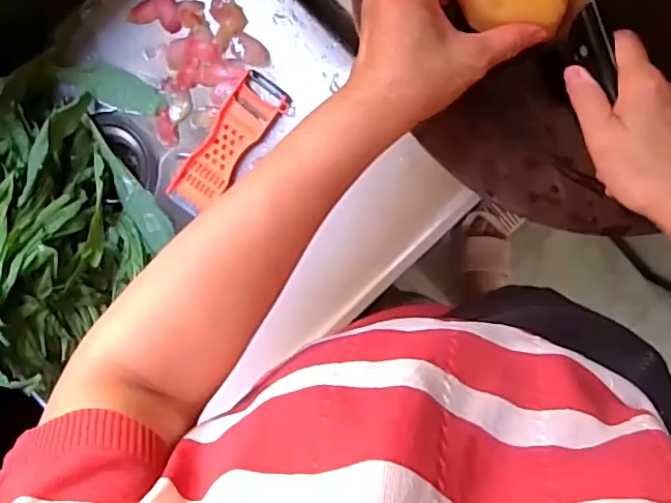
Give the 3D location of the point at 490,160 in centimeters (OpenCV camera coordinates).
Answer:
(10.2, -6.0, 41.0)

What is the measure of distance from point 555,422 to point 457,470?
79 mm

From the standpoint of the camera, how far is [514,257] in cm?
123.2

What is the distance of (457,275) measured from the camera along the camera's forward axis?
1213mm

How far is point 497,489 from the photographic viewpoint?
0.791 ft

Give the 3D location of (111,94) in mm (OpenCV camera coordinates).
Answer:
(-265, -179, 699)

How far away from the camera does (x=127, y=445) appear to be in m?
0.251

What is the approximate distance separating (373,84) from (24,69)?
0.557 meters

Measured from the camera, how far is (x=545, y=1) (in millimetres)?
335

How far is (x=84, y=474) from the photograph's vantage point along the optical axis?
0.734ft

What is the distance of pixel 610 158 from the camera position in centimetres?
31.3

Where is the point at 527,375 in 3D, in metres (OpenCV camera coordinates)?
(0.103, 0.068, 0.331)

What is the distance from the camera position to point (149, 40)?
0.685m

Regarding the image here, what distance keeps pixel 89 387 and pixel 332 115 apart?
188 mm

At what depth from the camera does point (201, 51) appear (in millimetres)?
680

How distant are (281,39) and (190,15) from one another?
0.374 feet
